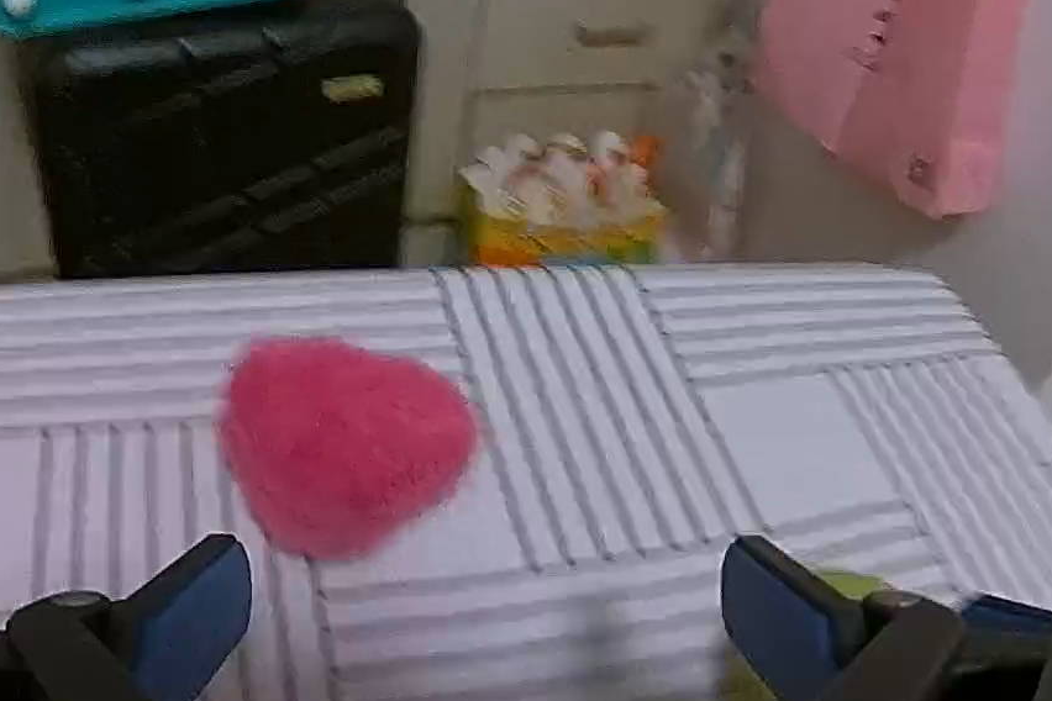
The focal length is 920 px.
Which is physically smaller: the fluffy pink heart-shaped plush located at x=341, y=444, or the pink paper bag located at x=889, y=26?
the fluffy pink heart-shaped plush
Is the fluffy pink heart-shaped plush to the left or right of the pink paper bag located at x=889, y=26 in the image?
left
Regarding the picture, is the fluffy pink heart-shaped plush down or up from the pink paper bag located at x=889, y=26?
down
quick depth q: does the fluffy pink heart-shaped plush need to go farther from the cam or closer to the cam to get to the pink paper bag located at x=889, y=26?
farther
